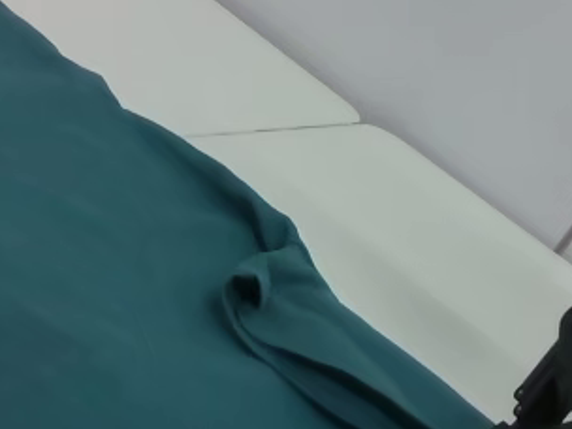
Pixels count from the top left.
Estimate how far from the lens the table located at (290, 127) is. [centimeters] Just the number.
81.9
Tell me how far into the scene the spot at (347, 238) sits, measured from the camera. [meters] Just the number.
0.694
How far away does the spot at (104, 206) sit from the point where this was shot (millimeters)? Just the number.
558
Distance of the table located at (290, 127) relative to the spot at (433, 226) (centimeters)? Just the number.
12.4
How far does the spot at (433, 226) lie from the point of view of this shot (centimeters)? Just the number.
79.1
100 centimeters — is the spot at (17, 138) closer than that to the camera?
yes
